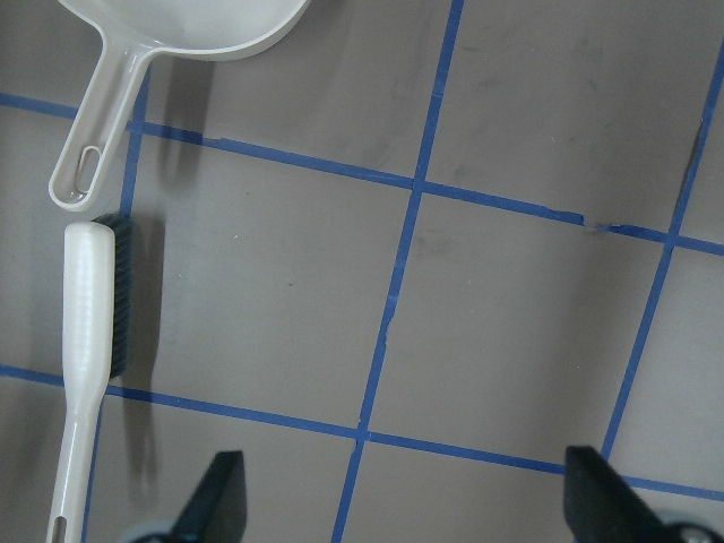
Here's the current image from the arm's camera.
The horizontal and vertical correction to target the white brush handle @ (88,270) is 22.6 cm left and 3.6 cm up.
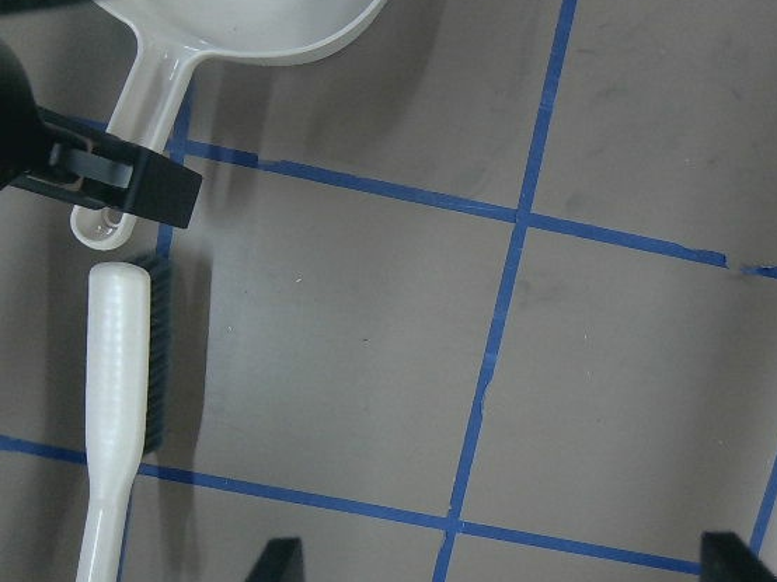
The horizontal and vertical correction to target the white brush handle @ (119,286) is 22.0 cm left and 5.3 cm up.
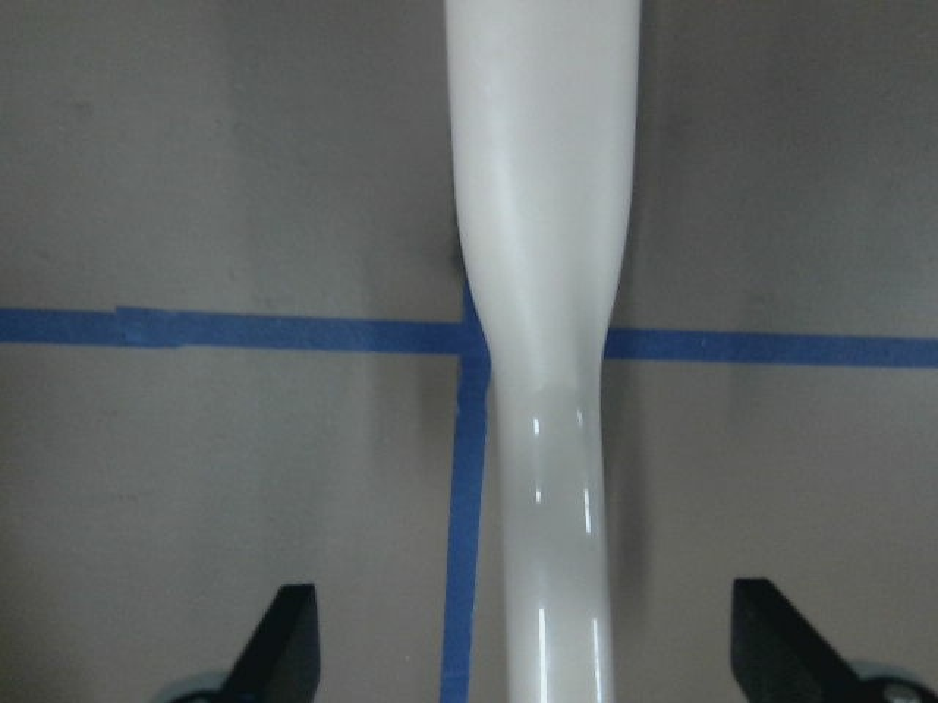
The horizontal and vertical correction to target the white brush handle is 0.2 cm right and 11.5 cm up.
